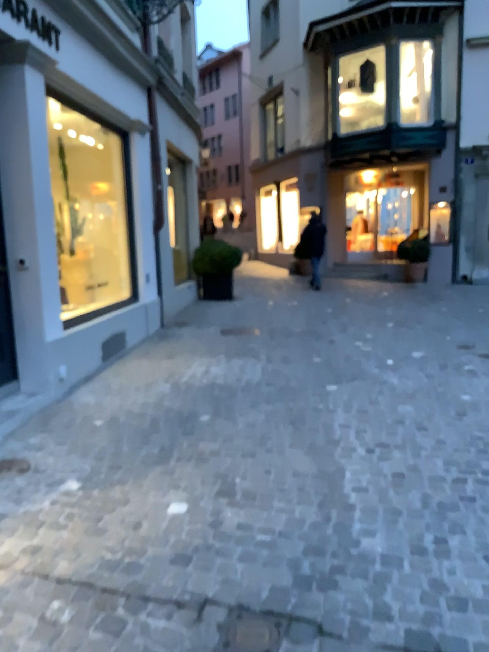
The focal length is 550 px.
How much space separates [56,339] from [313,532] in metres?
2.79

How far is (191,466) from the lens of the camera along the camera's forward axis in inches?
120

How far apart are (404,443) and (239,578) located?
64.0 inches

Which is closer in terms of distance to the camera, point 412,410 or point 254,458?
point 254,458

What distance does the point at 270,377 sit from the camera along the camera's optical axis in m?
4.85

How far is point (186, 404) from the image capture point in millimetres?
4098

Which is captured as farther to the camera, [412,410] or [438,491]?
[412,410]

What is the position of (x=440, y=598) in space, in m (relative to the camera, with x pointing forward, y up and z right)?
(1.97, -1.00, 0.71)

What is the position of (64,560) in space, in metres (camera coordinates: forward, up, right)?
(2.20, -0.97, -0.72)

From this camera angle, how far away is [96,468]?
303 cm

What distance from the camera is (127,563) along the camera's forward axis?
2.18 metres

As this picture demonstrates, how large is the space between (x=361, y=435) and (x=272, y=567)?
1502 mm

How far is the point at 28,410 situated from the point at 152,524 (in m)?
1.92

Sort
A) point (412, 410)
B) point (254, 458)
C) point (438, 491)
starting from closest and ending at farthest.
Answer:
1. point (438, 491)
2. point (254, 458)
3. point (412, 410)

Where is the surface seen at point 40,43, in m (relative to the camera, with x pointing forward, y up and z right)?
(4.08, 2.04, -1.50)

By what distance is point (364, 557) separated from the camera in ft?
7.25

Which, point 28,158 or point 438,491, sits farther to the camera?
point 28,158

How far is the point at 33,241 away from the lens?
166 inches

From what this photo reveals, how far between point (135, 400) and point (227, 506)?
179cm

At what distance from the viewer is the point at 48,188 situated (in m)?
4.31

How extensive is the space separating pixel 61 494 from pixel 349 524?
141cm

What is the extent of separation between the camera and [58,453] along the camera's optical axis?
10.6ft

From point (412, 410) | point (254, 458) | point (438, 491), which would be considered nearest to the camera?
point (438, 491)
